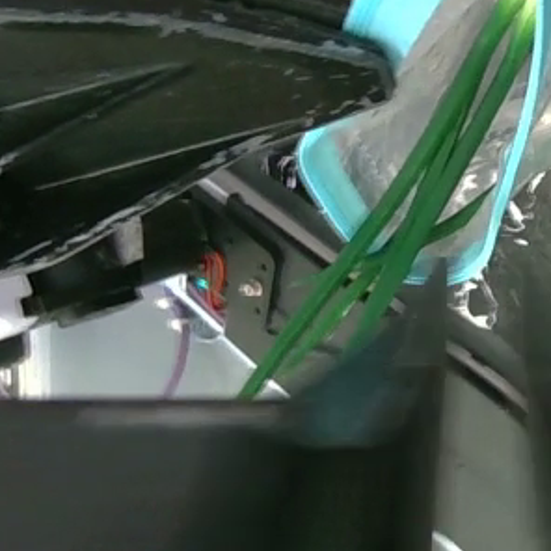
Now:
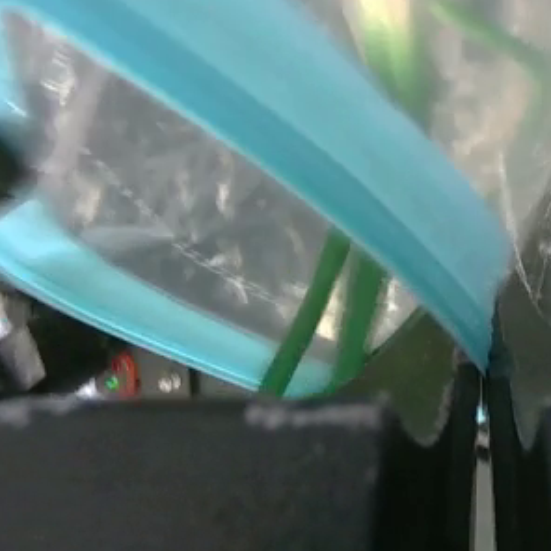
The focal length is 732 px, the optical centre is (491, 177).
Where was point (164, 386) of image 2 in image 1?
[247, 291]
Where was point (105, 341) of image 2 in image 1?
[207, 234]
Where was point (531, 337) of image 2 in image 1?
on the gripper
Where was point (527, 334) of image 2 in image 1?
on the gripper
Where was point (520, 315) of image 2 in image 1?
on the gripper
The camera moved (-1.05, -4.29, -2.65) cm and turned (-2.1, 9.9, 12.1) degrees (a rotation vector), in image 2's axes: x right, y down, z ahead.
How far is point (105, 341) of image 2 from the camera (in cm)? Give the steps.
In image 1: (207, 234)
Lens distortion: small
With the camera's turn undone = (207, 234) rotated by (2.1, -9.9, -12.1) degrees = (69, 288)
Shift in y = 288 − 341 = -53 px
Pixels from centre = 288 − 177 = 111 px
Depth = (focal length × move down − pixels from centre × move ahead) ÷ shift = (732 × (-4.29) − 111 × (-2.65)) ÷ (-53) = (-3140.28 − (-294.15)) ÷ (-53) = -2846.13 ÷ (-53) = 53.7 cm
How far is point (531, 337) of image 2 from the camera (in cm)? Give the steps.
In image 1: it moves with the camera, so can't triangulate
Estimated depth ≈ 9.9 cm
